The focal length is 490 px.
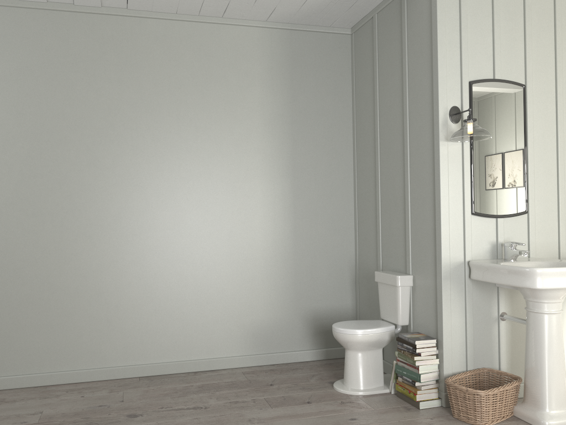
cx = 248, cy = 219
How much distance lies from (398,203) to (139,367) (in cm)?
228

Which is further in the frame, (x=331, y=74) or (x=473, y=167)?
(x=331, y=74)

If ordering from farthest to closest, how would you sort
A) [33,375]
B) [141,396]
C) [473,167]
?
[33,375] > [141,396] > [473,167]

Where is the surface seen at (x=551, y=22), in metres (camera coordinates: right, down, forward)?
(2.01, -1.31, 3.23)

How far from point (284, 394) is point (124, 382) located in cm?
120

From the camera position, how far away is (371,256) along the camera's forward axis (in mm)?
3889

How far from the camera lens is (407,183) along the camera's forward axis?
3.36 m

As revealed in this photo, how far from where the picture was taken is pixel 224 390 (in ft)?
11.1

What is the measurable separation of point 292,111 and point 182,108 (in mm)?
902

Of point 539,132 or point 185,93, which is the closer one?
point 539,132

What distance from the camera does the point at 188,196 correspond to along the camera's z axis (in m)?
3.81

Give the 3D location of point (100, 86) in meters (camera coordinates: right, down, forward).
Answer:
(-1.10, -1.00, 3.65)

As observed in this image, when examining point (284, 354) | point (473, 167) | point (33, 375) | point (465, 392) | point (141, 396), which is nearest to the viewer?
point (465, 392)

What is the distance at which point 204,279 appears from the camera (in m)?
3.84

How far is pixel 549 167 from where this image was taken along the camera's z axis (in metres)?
3.22

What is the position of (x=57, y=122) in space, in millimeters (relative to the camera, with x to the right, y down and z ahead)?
(-1398, -714, 3577)

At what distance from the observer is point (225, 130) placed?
388 cm

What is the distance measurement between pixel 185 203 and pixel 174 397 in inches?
55.8

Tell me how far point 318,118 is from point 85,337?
2516mm

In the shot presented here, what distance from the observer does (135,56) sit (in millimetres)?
3716

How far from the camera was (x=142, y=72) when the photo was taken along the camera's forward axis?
3.73 metres

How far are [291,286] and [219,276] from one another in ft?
1.99

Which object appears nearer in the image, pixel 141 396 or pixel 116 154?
pixel 141 396
